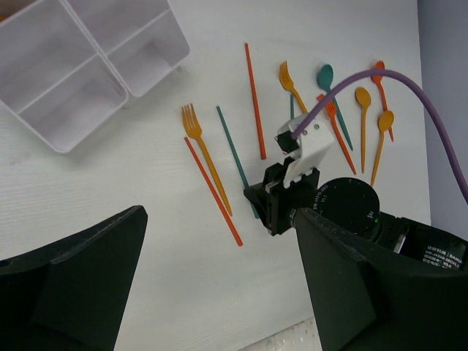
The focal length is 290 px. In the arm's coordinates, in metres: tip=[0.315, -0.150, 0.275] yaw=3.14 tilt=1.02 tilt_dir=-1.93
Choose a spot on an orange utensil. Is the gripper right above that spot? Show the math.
Orange utensil: at (332, 116)
Spot straight below the gripper: (129, 199)
Gap right in the image ≈ 0.354 m
Gap up in the image ≈ 0.152 m
Image right, in the arm's axes = (cos(yaw), sin(yaw)) = (cos(3.14), sin(3.14)) = (-1.000, 0.002)
Image up, in the arm's axes = (-sin(yaw), cos(yaw)) = (-0.002, -1.000)
Move = gap right · image right + gap up · image up = 0.354 · (-1.000, 0.002) + 0.152 · (-0.002, -1.000) = (-0.354, -0.151) m
New position = tip + move = (0.315, -0.150) + (-0.354, -0.151) = (-0.039, -0.301) m
Length of the move = √((-0.354)² + (-0.151)²) = 0.385 m
Lined up (within 0.02 m)? 0.385 ≥ 0.02, so no
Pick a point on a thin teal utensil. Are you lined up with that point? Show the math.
Thin teal utensil: at (221, 117)
Spot straight below the gripper: (129, 199)
Gap right in the image ≈ 0.131 m
Gap up in the image ≈ 0.123 m
Image right, in the arm's axes = (cos(yaw), sin(yaw)) = (cos(3.14), sin(3.14)) = (-1.000, 0.002)
Image up, in the arm's axes = (-sin(yaw), cos(yaw)) = (-0.002, -1.000)
Move = gap right · image right + gap up · image up = 0.131 · (-1.000, 0.002) + 0.123 · (-0.002, -1.000) = (-0.131, -0.123) m
New position = tip + move = (0.315, -0.150) + (-0.131, -0.123) = (0.184, -0.273) m
Length of the move = √((-0.131)² + (-0.123)²) = 0.180 m
Lined up (within 0.02 m)? 0.180 ≥ 0.02, so no
